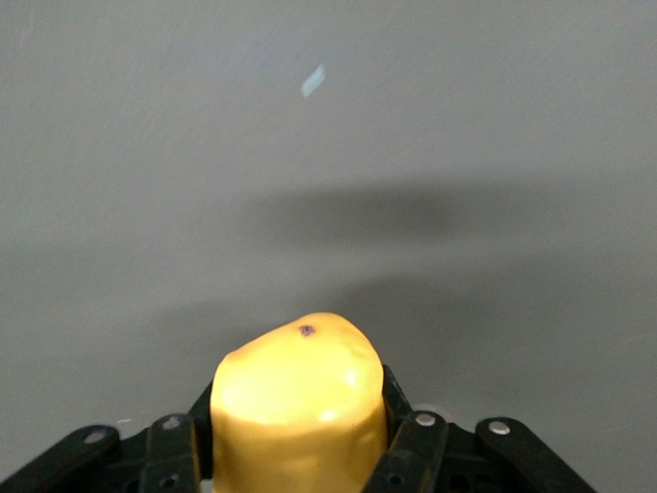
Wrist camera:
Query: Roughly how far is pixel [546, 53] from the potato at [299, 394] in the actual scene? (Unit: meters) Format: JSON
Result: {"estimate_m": 0.186}
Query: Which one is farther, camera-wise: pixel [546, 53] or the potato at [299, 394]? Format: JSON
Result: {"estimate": "pixel [546, 53]"}
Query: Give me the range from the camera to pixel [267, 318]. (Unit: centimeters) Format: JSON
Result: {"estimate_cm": 21.7}
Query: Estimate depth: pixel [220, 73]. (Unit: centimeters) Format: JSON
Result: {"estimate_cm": 18.1}
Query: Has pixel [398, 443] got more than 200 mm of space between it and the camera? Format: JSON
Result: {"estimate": false}
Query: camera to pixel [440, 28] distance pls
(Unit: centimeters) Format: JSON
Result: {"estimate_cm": 17.9}
